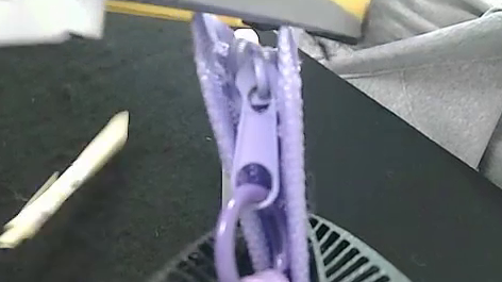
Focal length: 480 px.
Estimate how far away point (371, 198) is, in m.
0.419
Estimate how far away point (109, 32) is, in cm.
45.6
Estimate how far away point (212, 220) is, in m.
0.342
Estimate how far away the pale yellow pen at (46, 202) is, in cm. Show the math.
Physical size ≈ 12.9 cm
Edges: (0, 248), (128, 122)
Apparent size = √((128 - 0)² + (248 - 122)²) = 180 px
Depth = focal length · physical size / apparent size = 480 · 12.9 / 180 = 34.4 cm
